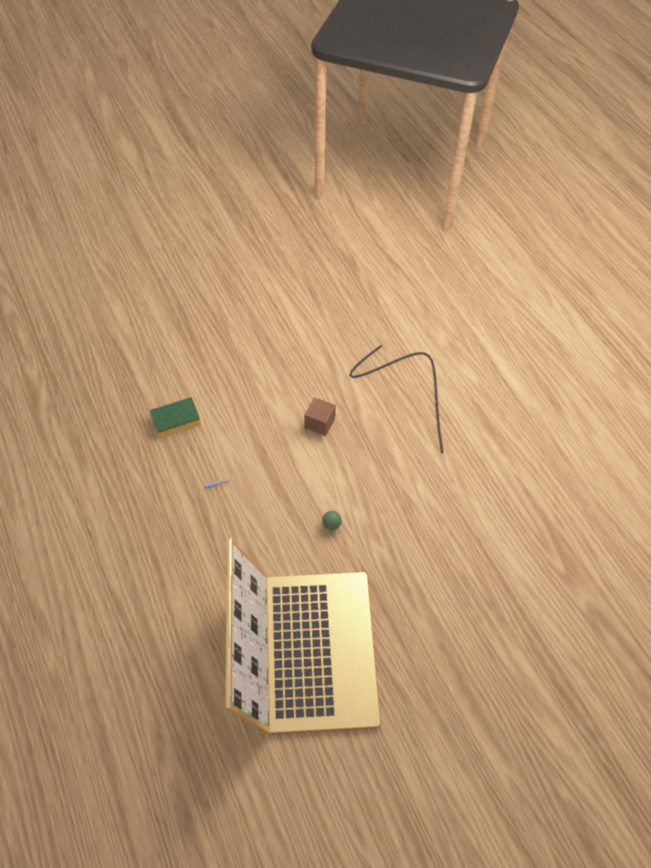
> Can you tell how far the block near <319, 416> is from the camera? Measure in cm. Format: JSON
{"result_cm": 185}
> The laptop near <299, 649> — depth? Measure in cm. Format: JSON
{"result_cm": 159}
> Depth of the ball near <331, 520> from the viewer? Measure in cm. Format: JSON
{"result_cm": 172}
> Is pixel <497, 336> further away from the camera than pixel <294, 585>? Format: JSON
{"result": true}
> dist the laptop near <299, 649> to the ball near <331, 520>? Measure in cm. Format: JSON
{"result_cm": 28}
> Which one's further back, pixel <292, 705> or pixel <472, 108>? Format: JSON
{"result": "pixel <472, 108>"}
